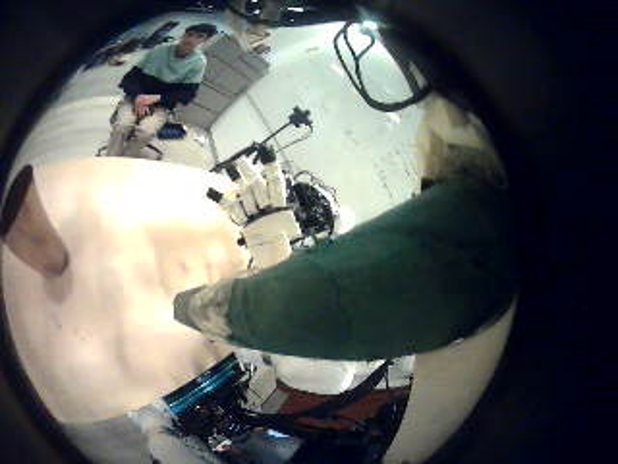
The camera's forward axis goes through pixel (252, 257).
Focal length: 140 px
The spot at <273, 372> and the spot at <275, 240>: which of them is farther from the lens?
It's the spot at <273, 372>.
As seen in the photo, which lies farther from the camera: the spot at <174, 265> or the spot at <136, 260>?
The spot at <174, 265> is the more distant one.
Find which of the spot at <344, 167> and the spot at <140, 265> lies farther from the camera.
The spot at <344, 167> is further.
